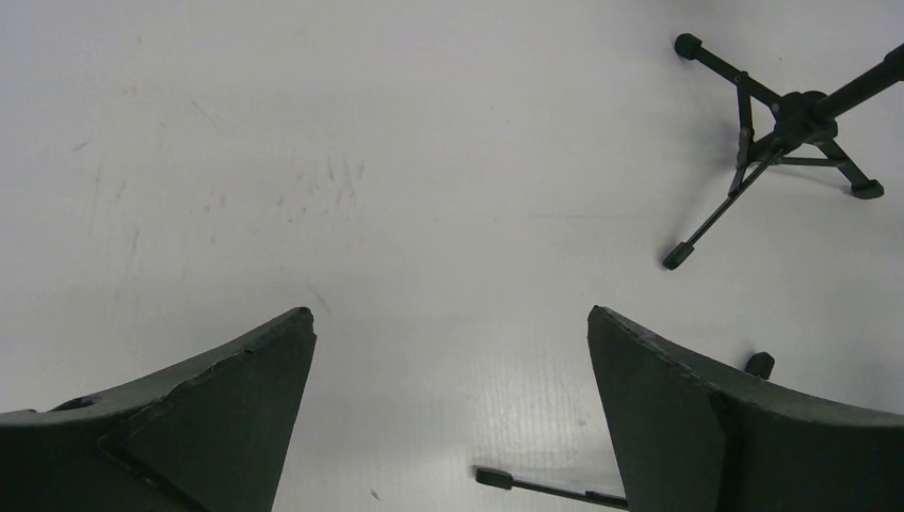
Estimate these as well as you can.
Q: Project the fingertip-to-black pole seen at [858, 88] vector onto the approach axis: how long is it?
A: Around 159 mm
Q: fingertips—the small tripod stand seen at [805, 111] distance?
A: Around 282 mm
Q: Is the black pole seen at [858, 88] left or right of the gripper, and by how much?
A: Right: 227 mm
